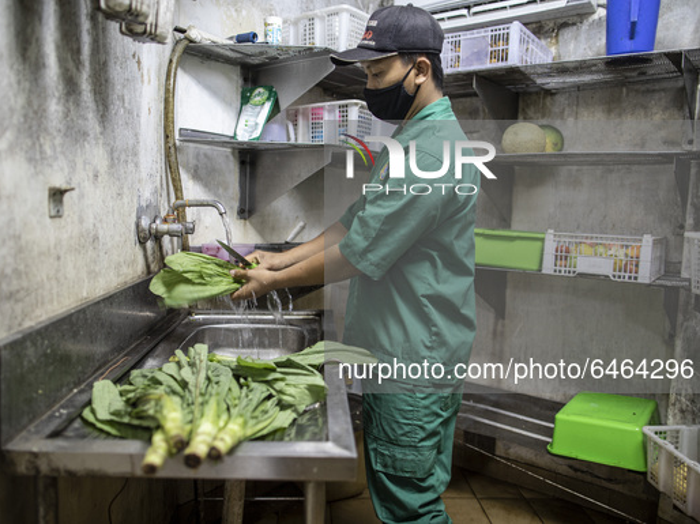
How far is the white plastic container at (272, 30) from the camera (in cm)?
268.4
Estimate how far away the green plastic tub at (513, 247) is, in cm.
282.8
